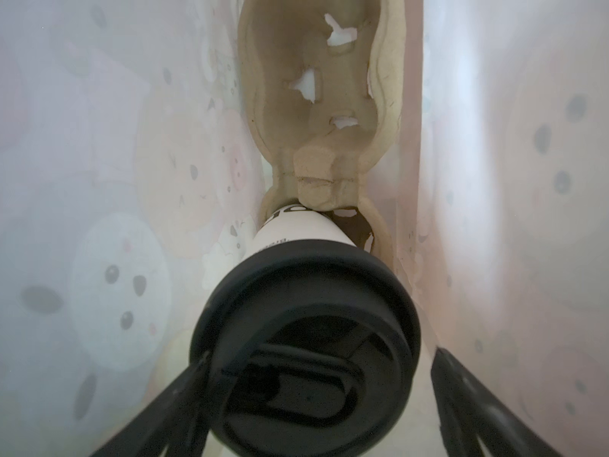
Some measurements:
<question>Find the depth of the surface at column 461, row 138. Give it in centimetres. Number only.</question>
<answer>19.9</answer>
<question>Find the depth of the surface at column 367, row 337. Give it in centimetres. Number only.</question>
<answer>8.7</answer>
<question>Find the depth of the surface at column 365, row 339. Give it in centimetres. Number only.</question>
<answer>8.7</answer>
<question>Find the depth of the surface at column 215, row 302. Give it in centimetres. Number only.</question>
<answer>9.4</answer>
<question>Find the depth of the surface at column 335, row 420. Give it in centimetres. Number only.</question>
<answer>9.7</answer>
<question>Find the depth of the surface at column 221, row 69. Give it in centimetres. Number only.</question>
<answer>19.1</answer>
